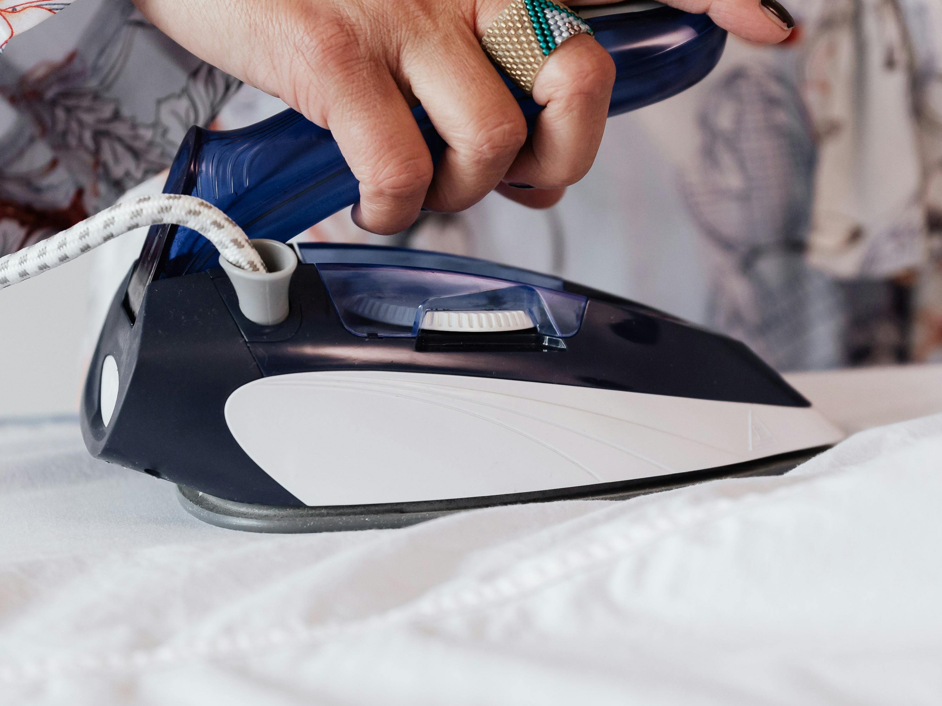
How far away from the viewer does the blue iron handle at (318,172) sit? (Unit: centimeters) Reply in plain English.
Roughly 41.5 centimeters.
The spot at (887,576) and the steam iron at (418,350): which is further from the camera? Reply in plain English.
The steam iron at (418,350) is more distant.
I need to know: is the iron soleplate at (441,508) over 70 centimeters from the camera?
no
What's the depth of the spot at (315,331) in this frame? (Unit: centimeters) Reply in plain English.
It's roughly 40.0 centimeters from the lens.
